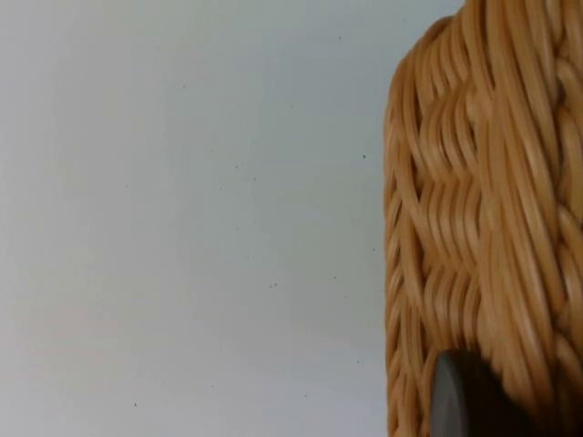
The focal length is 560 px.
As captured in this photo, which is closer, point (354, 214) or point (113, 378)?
point (113, 378)

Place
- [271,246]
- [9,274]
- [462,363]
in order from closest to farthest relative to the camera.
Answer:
1. [462,363]
2. [9,274]
3. [271,246]

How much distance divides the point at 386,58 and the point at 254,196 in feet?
0.346

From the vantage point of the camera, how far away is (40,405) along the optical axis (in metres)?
0.249

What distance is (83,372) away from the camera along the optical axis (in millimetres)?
255

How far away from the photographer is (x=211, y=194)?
10.79 inches

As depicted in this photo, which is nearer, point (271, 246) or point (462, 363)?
point (462, 363)

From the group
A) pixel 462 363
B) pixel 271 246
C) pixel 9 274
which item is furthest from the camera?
pixel 271 246

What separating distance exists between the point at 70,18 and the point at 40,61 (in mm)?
24

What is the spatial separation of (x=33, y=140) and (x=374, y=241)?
0.174 metres

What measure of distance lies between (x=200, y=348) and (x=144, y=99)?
0.399ft

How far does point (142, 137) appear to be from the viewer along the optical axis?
0.861 ft

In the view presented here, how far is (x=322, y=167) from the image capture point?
293mm

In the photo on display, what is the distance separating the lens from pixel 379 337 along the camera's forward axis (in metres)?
0.306

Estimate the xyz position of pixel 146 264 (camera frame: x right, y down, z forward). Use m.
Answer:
(-0.070, 0.017, 0.264)

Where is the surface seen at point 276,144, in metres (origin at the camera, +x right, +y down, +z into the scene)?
(-0.009, -0.043, 0.285)

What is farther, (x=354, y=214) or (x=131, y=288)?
(x=354, y=214)

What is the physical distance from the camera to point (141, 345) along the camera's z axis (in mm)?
264

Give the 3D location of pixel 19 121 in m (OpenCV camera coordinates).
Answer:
(-0.120, -0.047, 0.245)

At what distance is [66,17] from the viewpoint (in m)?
0.251

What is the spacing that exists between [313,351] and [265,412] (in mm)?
39

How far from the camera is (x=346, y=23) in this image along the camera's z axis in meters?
0.296

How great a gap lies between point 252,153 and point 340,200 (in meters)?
0.053
